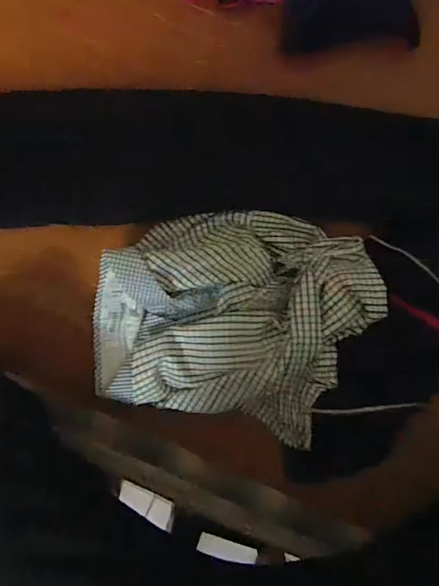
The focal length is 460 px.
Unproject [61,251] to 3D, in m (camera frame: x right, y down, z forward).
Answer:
(-0.199, -0.052, 0.576)

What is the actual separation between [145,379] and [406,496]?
1.106 ft

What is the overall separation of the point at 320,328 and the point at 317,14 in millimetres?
420

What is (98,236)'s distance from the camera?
0.593 metres

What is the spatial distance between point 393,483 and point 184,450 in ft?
0.817

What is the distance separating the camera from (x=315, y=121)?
0.662m

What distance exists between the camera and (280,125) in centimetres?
67.4

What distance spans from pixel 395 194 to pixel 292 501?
0.422 meters

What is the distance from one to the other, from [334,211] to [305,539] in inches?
17.05

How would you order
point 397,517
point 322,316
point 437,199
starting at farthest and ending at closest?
point 437,199, point 397,517, point 322,316

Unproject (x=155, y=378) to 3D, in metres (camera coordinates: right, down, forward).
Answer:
(-0.072, 0.096, 0.522)

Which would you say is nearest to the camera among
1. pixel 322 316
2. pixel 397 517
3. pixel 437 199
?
pixel 322 316

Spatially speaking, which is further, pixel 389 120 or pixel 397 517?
pixel 389 120

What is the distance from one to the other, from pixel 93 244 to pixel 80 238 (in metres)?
0.018

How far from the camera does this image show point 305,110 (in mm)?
660

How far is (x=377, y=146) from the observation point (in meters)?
0.643

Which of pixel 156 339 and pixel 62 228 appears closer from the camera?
pixel 156 339

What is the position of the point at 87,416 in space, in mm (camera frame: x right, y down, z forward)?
(-158, 147, 551)

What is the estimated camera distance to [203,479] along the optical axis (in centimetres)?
55.7

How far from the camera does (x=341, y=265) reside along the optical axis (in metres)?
0.500

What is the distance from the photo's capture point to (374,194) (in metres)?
0.659

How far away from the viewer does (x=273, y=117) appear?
0.671 m

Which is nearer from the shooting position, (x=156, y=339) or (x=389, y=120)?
(x=156, y=339)
